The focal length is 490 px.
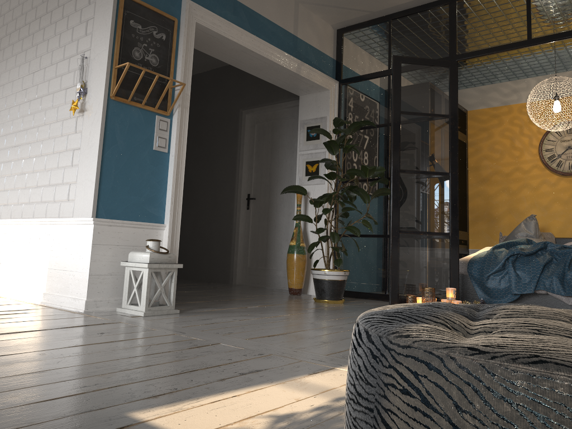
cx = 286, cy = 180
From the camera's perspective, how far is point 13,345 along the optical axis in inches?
80.7

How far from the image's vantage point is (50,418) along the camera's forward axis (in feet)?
3.98

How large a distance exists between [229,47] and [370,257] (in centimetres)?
248

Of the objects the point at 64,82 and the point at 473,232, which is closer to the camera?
the point at 64,82

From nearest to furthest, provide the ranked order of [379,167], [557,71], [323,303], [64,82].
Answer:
[64,82], [323,303], [379,167], [557,71]

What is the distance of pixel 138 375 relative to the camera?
1651 mm

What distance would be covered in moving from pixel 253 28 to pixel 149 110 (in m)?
1.49

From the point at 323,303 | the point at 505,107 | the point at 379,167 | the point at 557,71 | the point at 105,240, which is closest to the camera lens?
the point at 105,240

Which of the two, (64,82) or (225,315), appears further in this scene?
(64,82)

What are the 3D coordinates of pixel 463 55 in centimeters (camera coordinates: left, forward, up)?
(-169, 471, 119)

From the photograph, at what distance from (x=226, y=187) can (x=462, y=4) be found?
3579 mm

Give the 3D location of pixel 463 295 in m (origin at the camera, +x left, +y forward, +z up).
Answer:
(-1.75, 4.89, -1.13)

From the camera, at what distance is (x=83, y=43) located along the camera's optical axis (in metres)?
3.57

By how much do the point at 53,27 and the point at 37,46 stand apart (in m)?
0.28

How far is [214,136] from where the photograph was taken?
6897 mm

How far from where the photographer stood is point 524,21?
174 inches

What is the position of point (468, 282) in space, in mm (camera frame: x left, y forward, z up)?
(-1804, 4874, -1002)

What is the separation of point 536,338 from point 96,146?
3.14 m

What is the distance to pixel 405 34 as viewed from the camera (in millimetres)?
5137

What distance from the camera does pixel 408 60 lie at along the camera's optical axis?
467 centimetres

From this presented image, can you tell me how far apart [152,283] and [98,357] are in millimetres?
1285

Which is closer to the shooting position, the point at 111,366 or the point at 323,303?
the point at 111,366

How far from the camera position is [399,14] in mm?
5208
